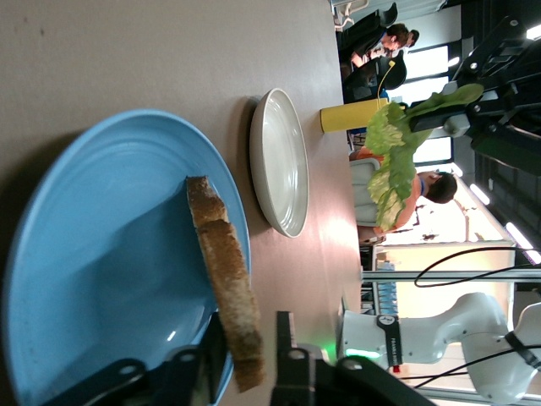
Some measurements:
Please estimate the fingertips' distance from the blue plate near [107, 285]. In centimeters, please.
roughly 8.1 centimeters
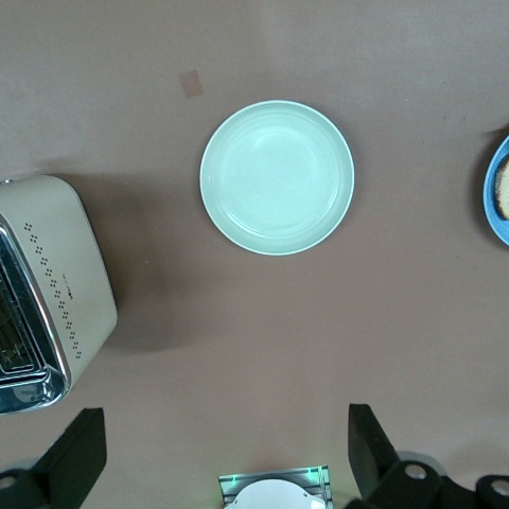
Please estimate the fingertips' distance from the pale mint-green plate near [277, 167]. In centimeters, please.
roughly 42.0 centimeters
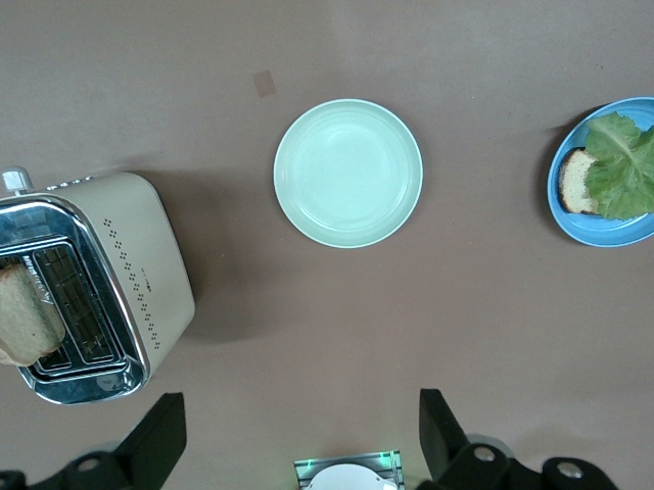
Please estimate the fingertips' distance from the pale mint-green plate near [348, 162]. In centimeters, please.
roughly 41.8 centimeters
